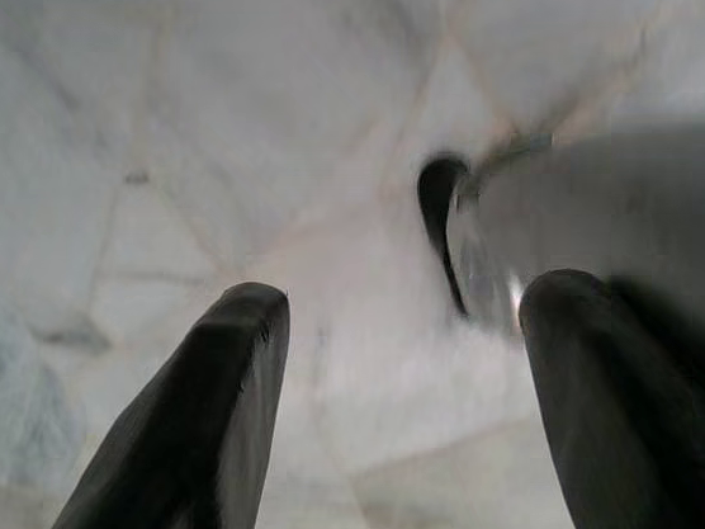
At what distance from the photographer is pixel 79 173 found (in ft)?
2.069

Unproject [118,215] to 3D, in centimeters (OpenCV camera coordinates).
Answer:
(-28.6, -6.1, 63.6)

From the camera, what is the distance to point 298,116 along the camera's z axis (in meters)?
0.581

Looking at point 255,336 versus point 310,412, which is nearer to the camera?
point 255,336

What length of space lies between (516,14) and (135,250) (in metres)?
0.517

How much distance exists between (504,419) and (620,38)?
44.6cm

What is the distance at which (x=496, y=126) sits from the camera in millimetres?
556

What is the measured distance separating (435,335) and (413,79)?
0.294 metres

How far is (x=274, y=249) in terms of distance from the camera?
61.7 cm

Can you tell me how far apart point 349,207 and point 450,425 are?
11.72 inches

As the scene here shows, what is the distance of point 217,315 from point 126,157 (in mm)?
604

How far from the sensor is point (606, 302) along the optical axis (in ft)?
0.262

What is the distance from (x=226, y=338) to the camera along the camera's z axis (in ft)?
0.242

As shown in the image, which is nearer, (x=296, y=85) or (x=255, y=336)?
(x=255, y=336)

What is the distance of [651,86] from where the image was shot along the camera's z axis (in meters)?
0.527

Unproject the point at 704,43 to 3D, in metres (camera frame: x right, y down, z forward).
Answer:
(0.361, -0.227, 0.512)

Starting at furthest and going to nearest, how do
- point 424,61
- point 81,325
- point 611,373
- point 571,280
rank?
point 81,325 → point 424,61 → point 571,280 → point 611,373

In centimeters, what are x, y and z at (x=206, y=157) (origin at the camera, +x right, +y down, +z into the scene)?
(-17.0, -12.4, 60.4)

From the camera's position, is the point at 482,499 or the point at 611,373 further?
the point at 482,499

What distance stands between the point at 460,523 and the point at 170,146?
59.5 centimetres

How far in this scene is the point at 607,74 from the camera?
53.1 cm

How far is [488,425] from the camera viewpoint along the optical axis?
623 millimetres

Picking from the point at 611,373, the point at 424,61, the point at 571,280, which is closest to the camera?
the point at 611,373
